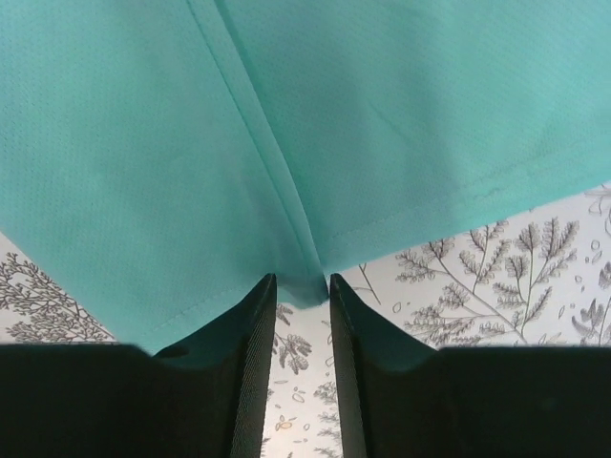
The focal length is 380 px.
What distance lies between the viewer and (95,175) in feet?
0.42

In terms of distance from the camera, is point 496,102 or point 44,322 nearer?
point 496,102

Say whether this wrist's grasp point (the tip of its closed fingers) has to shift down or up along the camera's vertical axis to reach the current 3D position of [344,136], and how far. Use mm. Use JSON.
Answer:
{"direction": "up", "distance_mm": 53}

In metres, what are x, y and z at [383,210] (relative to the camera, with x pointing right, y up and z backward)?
(0.030, 0.009, -0.148)

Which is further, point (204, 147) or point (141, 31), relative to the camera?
point (204, 147)

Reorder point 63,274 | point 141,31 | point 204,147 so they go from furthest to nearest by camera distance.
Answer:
point 63,274 → point 204,147 → point 141,31

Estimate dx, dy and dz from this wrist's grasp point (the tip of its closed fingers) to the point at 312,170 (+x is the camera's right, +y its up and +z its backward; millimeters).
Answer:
(4, 42, 12)

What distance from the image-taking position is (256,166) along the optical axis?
0.439 feet

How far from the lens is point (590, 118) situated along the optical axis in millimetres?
135

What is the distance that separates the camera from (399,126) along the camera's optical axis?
13.0cm

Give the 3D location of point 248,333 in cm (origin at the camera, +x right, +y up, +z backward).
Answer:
(-1.3, -2.3, -8.7)

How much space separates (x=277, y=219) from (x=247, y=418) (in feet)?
0.27

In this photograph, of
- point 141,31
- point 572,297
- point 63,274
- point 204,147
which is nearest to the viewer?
point 141,31

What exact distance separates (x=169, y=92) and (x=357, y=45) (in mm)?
61

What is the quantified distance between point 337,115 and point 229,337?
0.266 feet

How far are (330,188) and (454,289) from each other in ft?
0.28

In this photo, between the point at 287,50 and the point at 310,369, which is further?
the point at 310,369

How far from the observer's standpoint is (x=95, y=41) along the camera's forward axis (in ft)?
0.36

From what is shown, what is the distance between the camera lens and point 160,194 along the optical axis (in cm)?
13.5

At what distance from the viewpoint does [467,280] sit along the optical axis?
0.574ft

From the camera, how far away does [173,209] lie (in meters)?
0.14

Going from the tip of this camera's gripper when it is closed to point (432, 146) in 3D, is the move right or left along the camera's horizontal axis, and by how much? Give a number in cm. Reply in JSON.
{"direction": "right", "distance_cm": 4.7}

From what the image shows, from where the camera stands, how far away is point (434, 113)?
128mm

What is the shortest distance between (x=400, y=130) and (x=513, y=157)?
4.7 cm

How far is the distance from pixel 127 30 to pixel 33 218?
7.6 cm

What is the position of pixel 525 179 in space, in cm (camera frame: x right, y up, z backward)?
(8.6, 2.1, -14.5)

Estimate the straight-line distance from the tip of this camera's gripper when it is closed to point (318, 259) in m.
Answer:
0.01
